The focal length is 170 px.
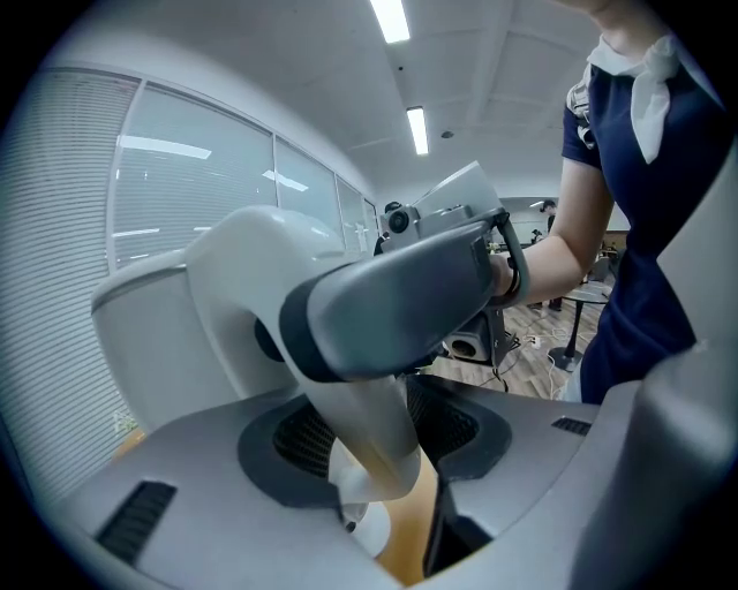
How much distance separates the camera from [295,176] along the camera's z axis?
132.3 centimetres

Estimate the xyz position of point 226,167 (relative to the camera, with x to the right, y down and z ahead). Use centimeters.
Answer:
(-85.4, -75.2, 72.2)

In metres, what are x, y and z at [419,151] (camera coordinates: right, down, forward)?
(0.785, -2.284, 2.280)

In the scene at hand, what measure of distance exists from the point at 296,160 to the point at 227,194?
2.892 feet

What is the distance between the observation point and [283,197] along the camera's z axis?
119.6 centimetres

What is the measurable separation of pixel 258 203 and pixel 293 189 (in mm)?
437

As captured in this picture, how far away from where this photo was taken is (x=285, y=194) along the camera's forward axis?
121.6cm

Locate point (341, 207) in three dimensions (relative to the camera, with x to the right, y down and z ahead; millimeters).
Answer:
(-370, -1127, 2134)

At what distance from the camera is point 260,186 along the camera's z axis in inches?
38.54

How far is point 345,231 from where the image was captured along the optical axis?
2.186 m

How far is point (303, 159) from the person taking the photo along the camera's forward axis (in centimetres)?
141.1

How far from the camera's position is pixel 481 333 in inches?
5.01

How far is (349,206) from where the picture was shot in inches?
92.74

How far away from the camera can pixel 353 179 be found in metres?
2.499
